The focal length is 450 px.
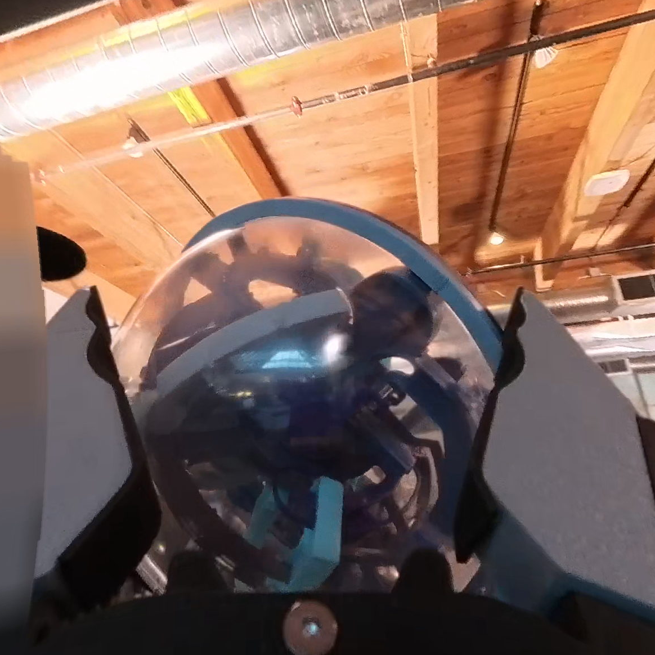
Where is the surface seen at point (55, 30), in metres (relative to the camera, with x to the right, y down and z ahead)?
(-1.356, -1.466, 2.163)

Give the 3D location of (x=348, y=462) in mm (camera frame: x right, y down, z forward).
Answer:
(6, 39, 132)

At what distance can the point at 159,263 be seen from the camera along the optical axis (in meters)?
4.164

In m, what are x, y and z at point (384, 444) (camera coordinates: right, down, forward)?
(0.016, 0.034, 0.132)

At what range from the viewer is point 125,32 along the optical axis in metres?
1.684

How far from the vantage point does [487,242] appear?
5034 mm

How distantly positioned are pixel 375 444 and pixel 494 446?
57 millimetres

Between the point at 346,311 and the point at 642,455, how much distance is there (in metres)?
0.075

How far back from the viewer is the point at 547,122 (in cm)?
334.3

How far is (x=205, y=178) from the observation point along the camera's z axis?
360.2 cm

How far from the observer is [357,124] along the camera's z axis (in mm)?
3193

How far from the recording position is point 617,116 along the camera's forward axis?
296.0cm

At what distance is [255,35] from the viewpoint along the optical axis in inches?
63.43

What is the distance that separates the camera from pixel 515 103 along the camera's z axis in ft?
10.292

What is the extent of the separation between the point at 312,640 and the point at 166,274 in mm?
124
